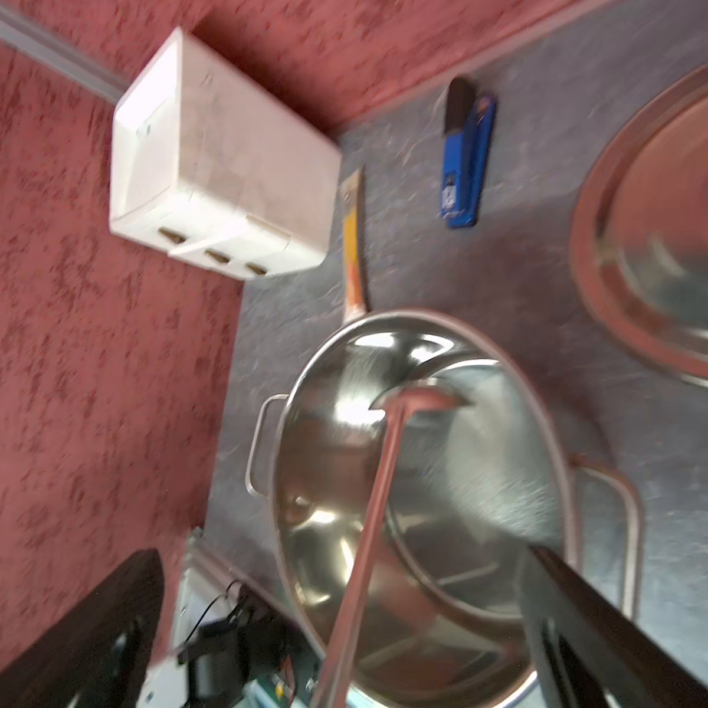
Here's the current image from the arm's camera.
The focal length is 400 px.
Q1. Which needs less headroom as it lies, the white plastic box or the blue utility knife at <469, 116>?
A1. The blue utility knife.

